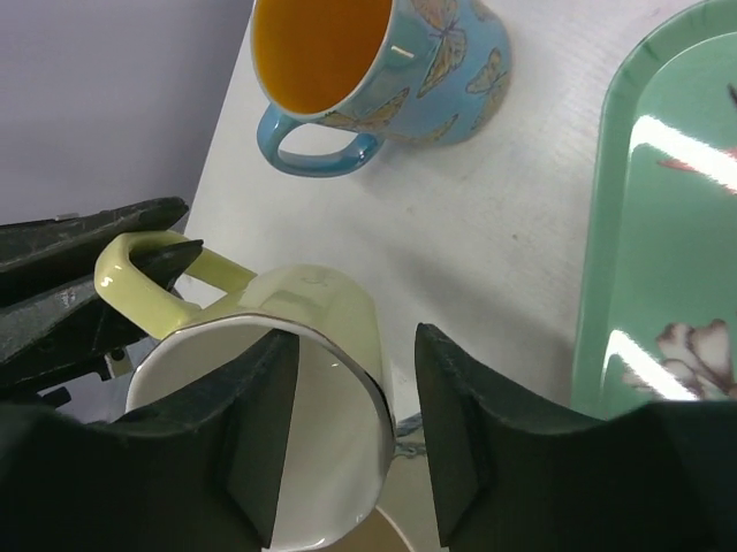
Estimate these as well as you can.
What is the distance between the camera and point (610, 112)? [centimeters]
21.3 cm.
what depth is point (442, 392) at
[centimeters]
10.3 cm.
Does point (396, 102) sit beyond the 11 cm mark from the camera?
Yes.
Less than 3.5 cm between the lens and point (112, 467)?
No.
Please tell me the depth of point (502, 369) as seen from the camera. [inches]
10.8 in.
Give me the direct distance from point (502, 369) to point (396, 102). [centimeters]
16.8 cm.
